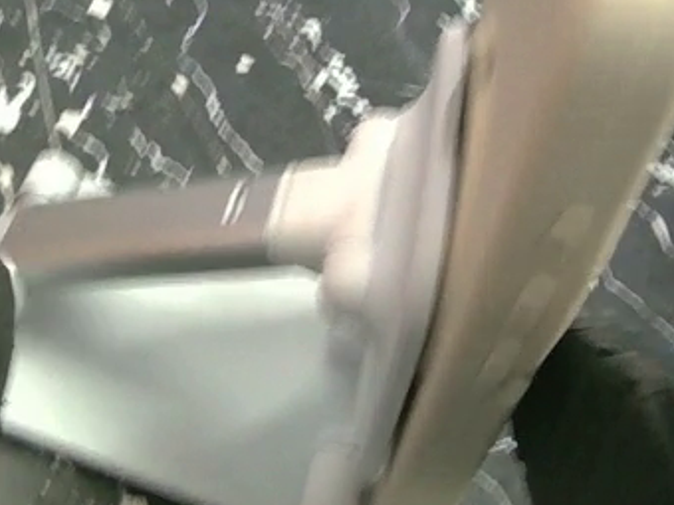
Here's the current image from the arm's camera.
The picture puts point <445, 436> at a depth of 12.2 centimetres.
Point <300, 401> lies at roughly 20.0 centimetres from the camera.
From the lens, point <252, 66> is about 27.4 centimetres away.
